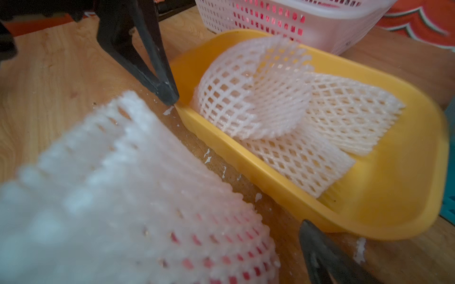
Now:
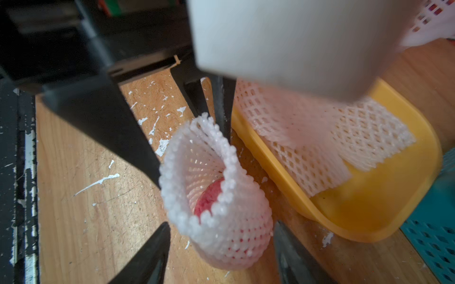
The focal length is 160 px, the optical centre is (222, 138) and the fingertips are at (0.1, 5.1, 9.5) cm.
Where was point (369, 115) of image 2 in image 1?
[346, 90]
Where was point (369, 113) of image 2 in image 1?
[345, 88]
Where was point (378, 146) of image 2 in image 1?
[370, 118]
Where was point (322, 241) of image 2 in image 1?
[354, 259]
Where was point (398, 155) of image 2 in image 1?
[397, 122]
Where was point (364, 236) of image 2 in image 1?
[401, 230]
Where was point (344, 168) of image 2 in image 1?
[342, 153]
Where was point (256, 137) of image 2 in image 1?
[232, 142]
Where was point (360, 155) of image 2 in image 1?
[354, 134]
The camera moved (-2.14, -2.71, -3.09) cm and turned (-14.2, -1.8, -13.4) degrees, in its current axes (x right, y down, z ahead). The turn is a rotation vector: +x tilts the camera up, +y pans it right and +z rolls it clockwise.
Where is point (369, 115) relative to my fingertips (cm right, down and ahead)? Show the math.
In image 1: (346, 90)
Lens distortion: small
With the camera's turn undone = (346, 90) rotated by (14.2, 1.8, 13.4) degrees = (380, 77)
Parallax in y = 77 - 115 = -38 px
Pixels from centre = 77 - 138 = -61 px
Depth = (focal length * move down - pixels from centre * move ahead) / parallax = (160 * (-2.71) - (-61) * (-3.09)) / (-38) = (-433.6 - 188.49) / (-38) = -622.09 / (-38) = 16.4 cm
Right of the camera ≈ 15.2 cm
Down from the camera ≈ -2.2 cm
From the fingertips = (right, down, depth) - fingertips = (15.2, -2.2, 16.4) - (0.1, 5.1, 9.5) = (15.1, -7.3, 6.9) cm
Would the fingertips close on that exact spot? no
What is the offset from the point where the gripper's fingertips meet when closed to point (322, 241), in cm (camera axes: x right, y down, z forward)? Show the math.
In image 1: (354, 259)
Lens distortion: small, but non-square pixels can throw off triangulation
Depth by eye ≈ 18.1 cm
Right of the camera ≈ 11.4 cm
Down from the camera ≈ 10.9 cm
From the fingertips = (right, down, depth) - fingertips = (11.4, 10.9, 18.1) - (0.1, 5.1, 9.5) = (11.3, 5.8, 8.6) cm
Would the fingertips close on that exact spot? no
